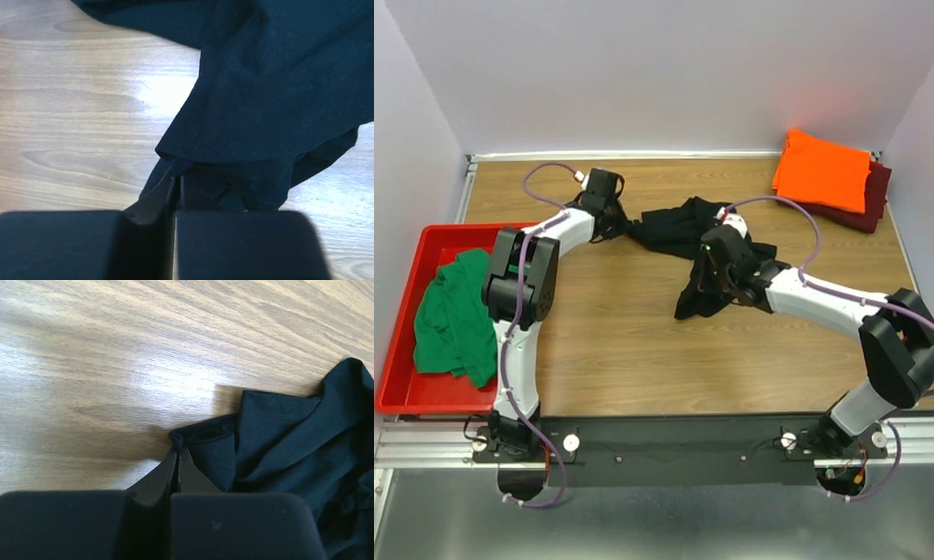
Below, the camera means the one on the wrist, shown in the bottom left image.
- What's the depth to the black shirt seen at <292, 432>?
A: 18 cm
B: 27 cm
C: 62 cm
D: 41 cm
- A
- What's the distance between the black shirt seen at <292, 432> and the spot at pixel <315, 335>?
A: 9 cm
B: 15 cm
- A
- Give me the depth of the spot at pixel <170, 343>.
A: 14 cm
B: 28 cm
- A
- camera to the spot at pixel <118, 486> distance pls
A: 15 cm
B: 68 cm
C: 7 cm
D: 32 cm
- A
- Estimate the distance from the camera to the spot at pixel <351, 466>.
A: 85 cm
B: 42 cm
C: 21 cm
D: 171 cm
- C
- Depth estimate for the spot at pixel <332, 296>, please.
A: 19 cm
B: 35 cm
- A
